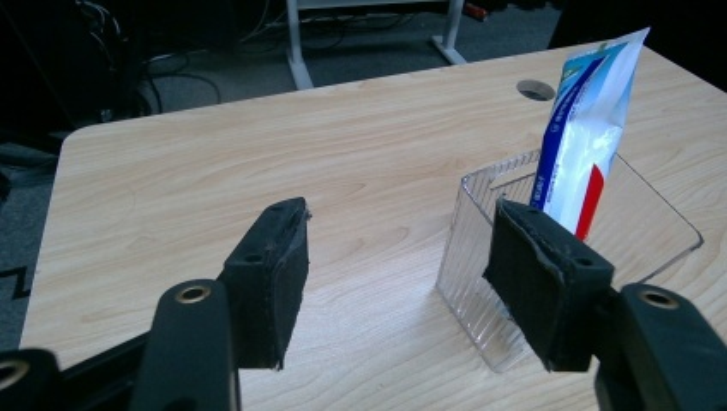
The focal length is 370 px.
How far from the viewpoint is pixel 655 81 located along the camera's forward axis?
0.508 m

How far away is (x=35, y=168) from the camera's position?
1159 millimetres

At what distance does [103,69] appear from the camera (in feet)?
4.129

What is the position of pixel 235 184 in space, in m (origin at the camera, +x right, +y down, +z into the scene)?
(-0.122, -0.021, 0.355)

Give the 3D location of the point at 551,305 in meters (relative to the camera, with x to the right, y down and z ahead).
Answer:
(0.037, 0.020, 0.073)

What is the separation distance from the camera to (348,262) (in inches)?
12.05

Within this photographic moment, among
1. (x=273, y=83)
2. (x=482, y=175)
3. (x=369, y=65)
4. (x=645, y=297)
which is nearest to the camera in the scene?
(x=645, y=297)

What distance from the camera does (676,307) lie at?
61 mm

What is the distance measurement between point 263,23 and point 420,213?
5.594 feet

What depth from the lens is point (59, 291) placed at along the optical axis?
0.278 meters

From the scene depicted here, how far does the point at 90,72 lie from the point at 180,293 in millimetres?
1503

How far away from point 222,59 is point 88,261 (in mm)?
1603

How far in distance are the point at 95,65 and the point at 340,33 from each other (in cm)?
109.1

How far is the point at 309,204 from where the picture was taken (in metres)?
0.344

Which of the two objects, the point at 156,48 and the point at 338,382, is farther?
the point at 156,48

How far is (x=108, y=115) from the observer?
1304 mm

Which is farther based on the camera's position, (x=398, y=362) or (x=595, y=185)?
(x=398, y=362)

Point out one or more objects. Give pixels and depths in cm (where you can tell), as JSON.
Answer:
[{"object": "tube", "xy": [582, 136], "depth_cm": 21.3}, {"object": "clear box", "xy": [479, 257]}]
